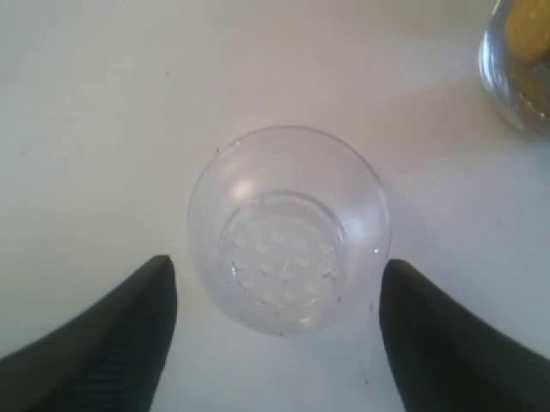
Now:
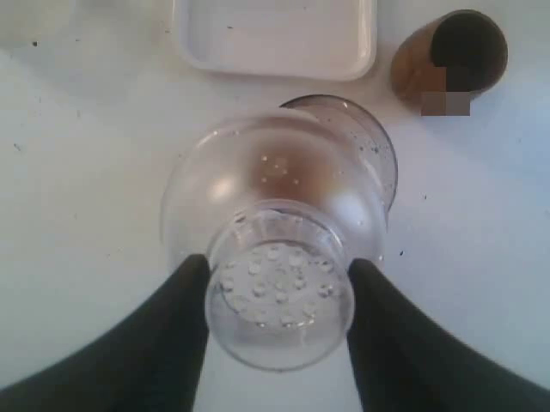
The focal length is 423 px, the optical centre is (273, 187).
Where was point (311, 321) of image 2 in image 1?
moved
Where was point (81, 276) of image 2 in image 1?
[175, 166]
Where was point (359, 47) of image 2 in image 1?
out of view
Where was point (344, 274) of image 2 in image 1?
moved
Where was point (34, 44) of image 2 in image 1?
out of view
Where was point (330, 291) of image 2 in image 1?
moved
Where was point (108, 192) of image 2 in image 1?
[232, 18]
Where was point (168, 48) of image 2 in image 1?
out of view
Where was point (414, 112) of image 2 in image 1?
out of view
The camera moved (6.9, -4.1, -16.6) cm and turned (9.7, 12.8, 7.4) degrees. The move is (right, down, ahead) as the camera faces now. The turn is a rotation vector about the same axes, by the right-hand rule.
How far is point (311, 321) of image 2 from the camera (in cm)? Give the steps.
Match in image 1: it moved, so can't triangulate
Estimated depth: about 10.3 cm
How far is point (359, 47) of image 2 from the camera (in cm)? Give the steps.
Match in image 1: out of view, so can't triangulate
Estimated depth: about 38.0 cm
